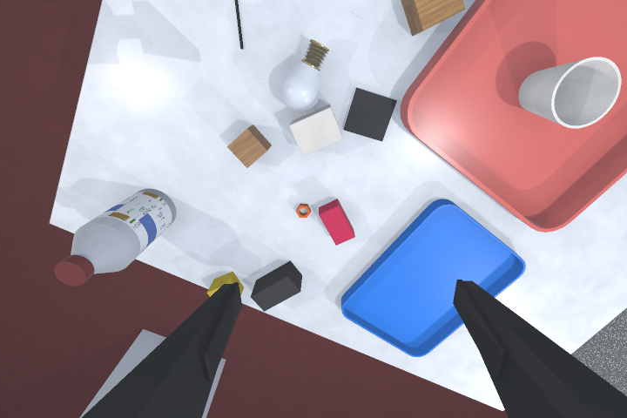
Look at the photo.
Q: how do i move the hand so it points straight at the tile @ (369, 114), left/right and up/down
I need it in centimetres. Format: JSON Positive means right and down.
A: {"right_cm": 4.6, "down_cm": -2.7}
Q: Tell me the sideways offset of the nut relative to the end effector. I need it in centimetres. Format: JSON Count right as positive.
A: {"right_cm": -4.8}
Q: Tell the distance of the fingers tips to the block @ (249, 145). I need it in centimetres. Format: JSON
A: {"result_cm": 32.5}
